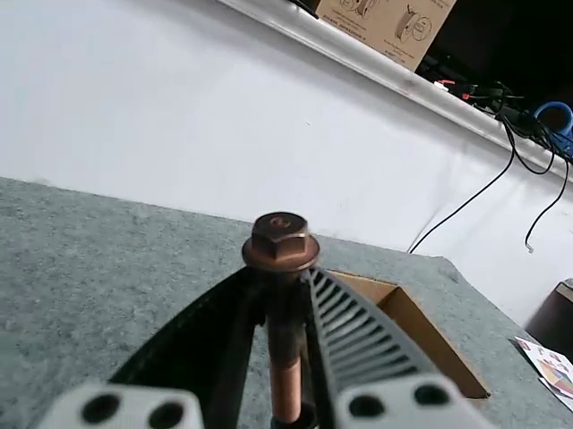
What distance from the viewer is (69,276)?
320 millimetres

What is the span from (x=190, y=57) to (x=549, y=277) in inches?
43.13

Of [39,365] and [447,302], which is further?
[447,302]

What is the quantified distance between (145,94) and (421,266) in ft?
1.735

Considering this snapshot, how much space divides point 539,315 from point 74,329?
1280mm

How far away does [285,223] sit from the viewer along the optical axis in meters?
0.120

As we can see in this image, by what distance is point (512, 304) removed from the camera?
1065 mm

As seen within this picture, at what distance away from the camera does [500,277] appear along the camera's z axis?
96.0 centimetres

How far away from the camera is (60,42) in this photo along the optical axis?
36.8 cm

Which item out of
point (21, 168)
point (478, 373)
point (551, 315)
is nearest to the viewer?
point (21, 168)

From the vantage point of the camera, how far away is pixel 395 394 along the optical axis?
7.4 cm

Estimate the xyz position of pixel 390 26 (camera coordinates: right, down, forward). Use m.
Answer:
(0.127, -0.230, 0.491)

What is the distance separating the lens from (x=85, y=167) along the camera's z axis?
0.432 meters

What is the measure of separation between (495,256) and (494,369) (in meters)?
0.472

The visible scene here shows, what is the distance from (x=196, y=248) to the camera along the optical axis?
1.439 ft

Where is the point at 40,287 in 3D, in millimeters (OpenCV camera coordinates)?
(-181, 53, 299)

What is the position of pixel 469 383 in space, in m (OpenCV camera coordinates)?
(0.169, 0.155, 0.373)

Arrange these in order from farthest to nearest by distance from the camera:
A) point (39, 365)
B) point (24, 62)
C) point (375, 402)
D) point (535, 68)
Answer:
point (535, 68) → point (24, 62) → point (39, 365) → point (375, 402)

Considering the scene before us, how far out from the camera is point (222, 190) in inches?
20.49

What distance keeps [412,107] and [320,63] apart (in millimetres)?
174

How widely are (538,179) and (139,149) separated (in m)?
0.770

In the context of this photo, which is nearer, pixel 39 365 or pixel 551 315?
pixel 39 365

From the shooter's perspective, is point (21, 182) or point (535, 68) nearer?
point (21, 182)
